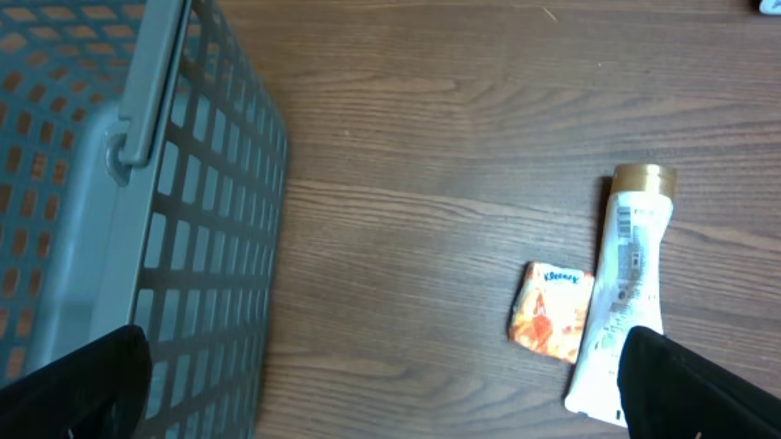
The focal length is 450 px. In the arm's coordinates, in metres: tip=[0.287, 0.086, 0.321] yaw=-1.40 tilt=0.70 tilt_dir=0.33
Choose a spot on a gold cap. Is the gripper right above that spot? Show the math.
Gold cap: at (647, 178)
Going straight down, the gripper lands at: (425, 314)
Offset right in the image: about 0.183 m
Offset up in the image: about 0.109 m
Image right, in the arm's axes = (cos(yaw), sin(yaw)) = (cos(-1.40), sin(-1.40)) = (0.170, -0.985)
Image up, in the arm's axes = (-sin(yaw), cos(yaw)) = (0.985, 0.170)
Move = offset right * image right + offset up * image up = 0.183 * (0.170, -0.985) + 0.109 * (0.985, 0.170) = (0.138, -0.162) m
New position = tip + move = (0.287, 0.086) + (0.138, -0.162) = (0.425, -0.076) m
Distance to move = sqrt(0.138^2 + (-0.162)^2) = 0.213 m
Lined up (within 0.02 m)? 0.213 >= 0.02, so no
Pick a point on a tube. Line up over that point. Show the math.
Tube: at (624, 307)
Going straight down, the gripper lands at: (425, 314)
Offset right in the image: about 0.160 m
Offset up in the image: about 0.008 m
Image right, in the arm's axes = (cos(yaw), sin(yaw)) = (cos(-1.40), sin(-1.40)) = (0.170, -0.985)
Image up, in the arm's axes = (-sin(yaw), cos(yaw)) = (0.985, 0.170)
Move = offset right * image right + offset up * image up = 0.160 * (0.170, -0.985) + 0.008 * (0.985, 0.170) = (0.035, -0.156) m
New position = tip + move = (0.287, 0.086) + (0.035, -0.156) = (0.322, -0.070) m
Distance to move = sqrt(0.035^2 + (-0.156)^2) = 0.160 m
Lined up to begin with (within 0.02 m)? 0.160 >= 0.02, so no
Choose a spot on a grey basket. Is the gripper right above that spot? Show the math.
Grey basket: at (164, 136)
Going straight down, the gripper lands at: (425, 314)
Offset right in the image: about -0.103 m
Offset up in the image: about 0.080 m
Image right, in the arm's axes = (cos(yaw), sin(yaw)) = (cos(-1.40), sin(-1.40)) = (0.170, -0.985)
Image up, in the arm's axes = (-sin(yaw), cos(yaw)) = (0.985, 0.170)
Move = offset right * image right + offset up * image up = -0.103 * (0.170, -0.985) + 0.080 * (0.985, 0.170) = (0.061, 0.115) m
New position = tip + move = (0.287, 0.086) + (0.061, 0.115) = (0.348, 0.201) m
Distance to move = sqrt(0.061^2 + 0.115^2) = 0.130 m
Lined up (within 0.02 m)? 0.130 >= 0.02, so no
